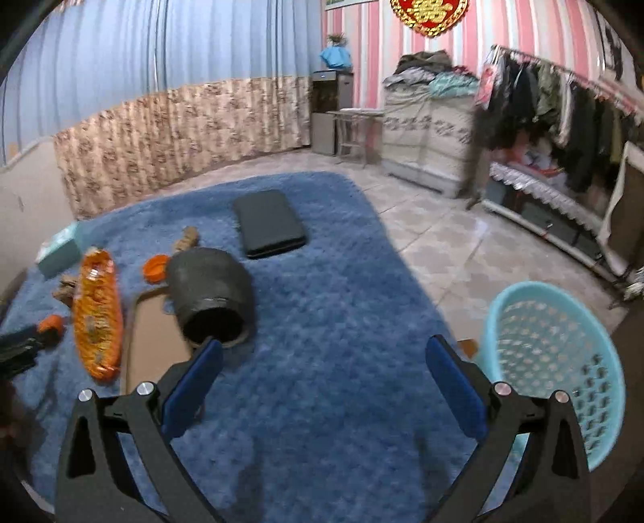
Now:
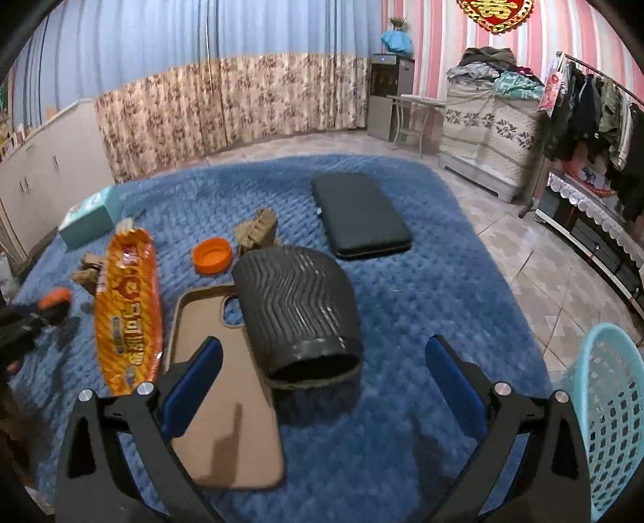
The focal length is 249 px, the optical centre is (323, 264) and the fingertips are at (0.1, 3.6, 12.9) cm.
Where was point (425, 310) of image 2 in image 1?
[311, 287]
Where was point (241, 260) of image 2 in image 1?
[169, 263]
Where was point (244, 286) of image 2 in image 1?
[169, 277]
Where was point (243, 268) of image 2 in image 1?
[169, 266]
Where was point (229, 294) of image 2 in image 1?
[167, 292]
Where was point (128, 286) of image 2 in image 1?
[97, 293]
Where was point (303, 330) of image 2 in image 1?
[199, 296]
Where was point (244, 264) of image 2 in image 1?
[169, 263]
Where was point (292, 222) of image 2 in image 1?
[217, 237]
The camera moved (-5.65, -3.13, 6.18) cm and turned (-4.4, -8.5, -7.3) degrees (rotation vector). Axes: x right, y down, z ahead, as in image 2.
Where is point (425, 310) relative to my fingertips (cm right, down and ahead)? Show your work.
Match in image 1: (311, 287)
Lens distortion: too large to triangulate
Depth by eye ≈ 18.2 cm
Right of the camera ≈ 8.0 cm
Down from the camera ≈ 3.7 cm
Offset = (right, down, depth) − fingertips = (8.0, 3.7, 18.2) − (0.1, 3.6, 12.9) = (7.9, 0.1, 5.3) cm
Between the fingers? no
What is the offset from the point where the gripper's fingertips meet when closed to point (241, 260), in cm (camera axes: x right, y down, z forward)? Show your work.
Match in image 1: (169, 263)
Lens distortion: too large to triangulate
Depth by eye ≈ 14.8 cm
Right of the camera ≈ -5.1 cm
Down from the camera ≈ -0.2 cm
Offset = (right, down, depth) − fingertips = (-5.1, -0.2, 14.8) − (0.1, 3.6, 12.9) = (-5.2, -3.8, 1.9) cm
Between the fingers? no
